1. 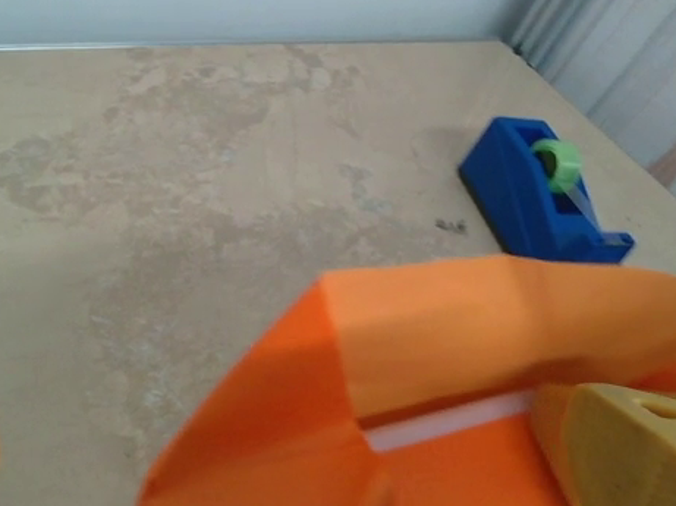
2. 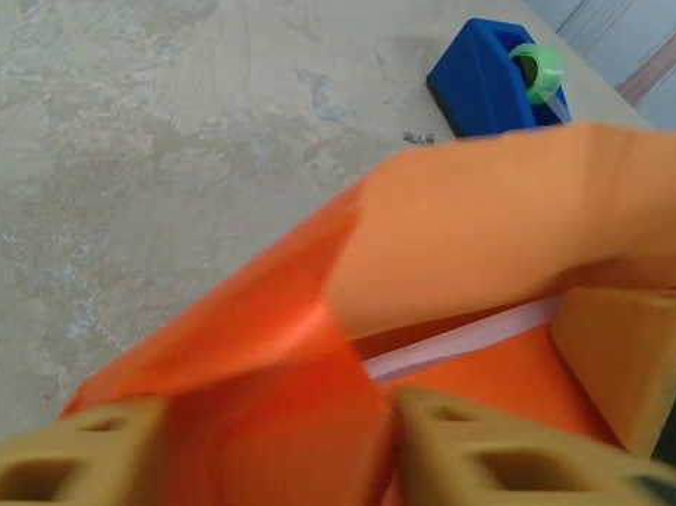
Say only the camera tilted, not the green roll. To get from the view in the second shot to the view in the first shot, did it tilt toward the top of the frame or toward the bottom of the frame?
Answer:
toward the top of the frame
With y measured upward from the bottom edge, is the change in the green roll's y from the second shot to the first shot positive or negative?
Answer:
negative
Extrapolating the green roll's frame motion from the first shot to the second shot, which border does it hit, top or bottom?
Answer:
top
